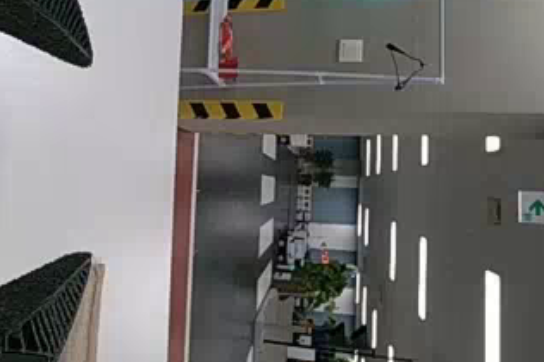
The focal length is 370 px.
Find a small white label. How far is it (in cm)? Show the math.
Location: (536, 205)
Edge pixels: (537, 192), (537, 223)
Span in the image = 223 - 192 = 31 px
Actual span ~ 21.8 cm
Distance = focal length * actual span / span in the image = 370 * 21.8 / 31 = 260.2 cm
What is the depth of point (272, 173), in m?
8.02
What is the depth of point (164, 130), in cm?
50.8
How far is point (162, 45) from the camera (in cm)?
49.6
